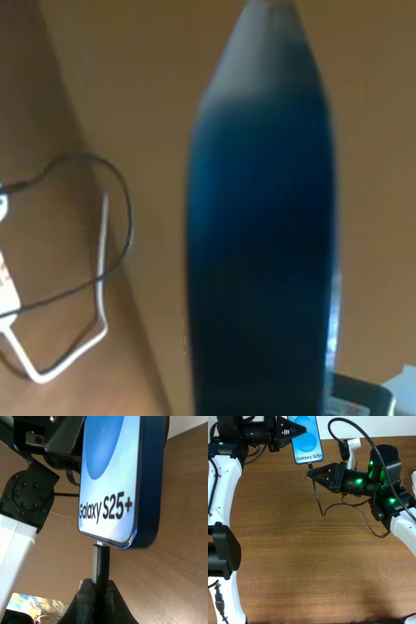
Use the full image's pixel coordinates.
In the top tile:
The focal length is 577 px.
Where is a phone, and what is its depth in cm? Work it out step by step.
Location: (259, 282)
Edge pixels: (188, 299), (335, 299)
Size in the image = 335 - 188 = 147 px
Physical size ≈ 1.3 cm
Distance = focal length * physical size / size in the image = 577 * 1.3 / 147 = 5.1 cm
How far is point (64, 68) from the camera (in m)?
0.87
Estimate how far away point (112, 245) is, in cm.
94.0
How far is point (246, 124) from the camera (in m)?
0.05
